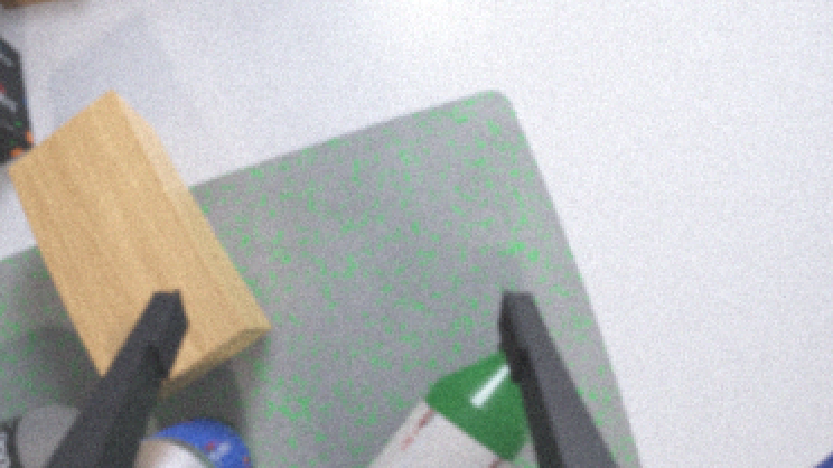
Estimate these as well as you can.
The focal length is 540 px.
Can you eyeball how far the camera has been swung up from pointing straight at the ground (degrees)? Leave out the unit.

11

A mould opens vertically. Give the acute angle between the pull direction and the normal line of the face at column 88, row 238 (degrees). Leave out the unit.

0

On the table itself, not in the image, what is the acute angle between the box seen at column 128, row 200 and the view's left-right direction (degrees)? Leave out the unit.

55

